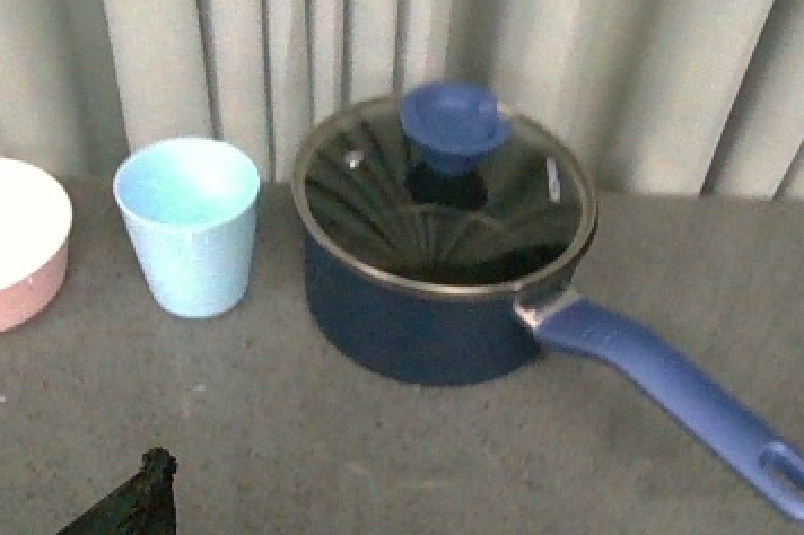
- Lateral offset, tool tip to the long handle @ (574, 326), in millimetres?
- From here, 47 millimetres right.
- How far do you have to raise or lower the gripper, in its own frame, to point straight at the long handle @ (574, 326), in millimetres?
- It's 167 millimetres down.
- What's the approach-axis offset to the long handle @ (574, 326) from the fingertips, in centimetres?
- 30.1 centimetres ahead.
